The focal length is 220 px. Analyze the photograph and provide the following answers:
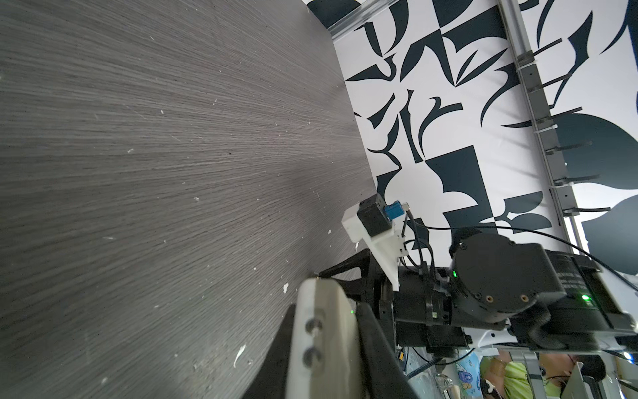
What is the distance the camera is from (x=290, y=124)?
355 mm

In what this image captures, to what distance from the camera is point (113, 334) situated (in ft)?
0.41

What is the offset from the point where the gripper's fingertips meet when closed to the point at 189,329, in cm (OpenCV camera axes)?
(-9.8, 4.2, 6.6)

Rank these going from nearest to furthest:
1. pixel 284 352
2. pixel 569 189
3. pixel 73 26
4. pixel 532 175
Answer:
pixel 284 352 < pixel 73 26 < pixel 569 189 < pixel 532 175

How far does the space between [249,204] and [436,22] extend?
72.9 centimetres

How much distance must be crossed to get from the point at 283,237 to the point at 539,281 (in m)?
0.23

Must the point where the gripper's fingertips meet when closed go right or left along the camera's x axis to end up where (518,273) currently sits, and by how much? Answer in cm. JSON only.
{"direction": "right", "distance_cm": 14.5}

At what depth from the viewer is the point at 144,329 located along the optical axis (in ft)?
0.45

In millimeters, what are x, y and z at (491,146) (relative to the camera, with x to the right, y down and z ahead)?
(462, -115, 627)

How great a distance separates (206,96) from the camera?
0.22 metres

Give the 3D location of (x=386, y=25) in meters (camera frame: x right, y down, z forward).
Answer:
(0.183, -0.477, 0.691)

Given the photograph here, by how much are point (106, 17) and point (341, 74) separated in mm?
612

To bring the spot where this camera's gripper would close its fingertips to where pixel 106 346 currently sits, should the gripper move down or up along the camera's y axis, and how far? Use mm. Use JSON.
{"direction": "down", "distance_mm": 29}

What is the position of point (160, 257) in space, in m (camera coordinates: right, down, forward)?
(-0.116, 0.043, 0.155)

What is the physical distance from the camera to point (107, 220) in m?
0.14

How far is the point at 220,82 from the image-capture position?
244 millimetres

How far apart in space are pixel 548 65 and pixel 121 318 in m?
0.88

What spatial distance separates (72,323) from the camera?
4.52 inches

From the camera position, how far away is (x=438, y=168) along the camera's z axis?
27.14 inches

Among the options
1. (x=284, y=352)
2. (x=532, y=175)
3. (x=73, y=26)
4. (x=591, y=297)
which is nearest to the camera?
(x=284, y=352)

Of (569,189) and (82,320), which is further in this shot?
(569,189)

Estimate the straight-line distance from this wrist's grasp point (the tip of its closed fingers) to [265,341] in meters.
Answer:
0.16

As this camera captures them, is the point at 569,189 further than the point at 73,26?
Yes

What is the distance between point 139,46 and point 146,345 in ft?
0.67

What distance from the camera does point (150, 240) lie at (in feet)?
0.50

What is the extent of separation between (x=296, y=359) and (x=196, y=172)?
0.18 meters

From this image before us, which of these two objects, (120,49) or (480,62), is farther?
(480,62)
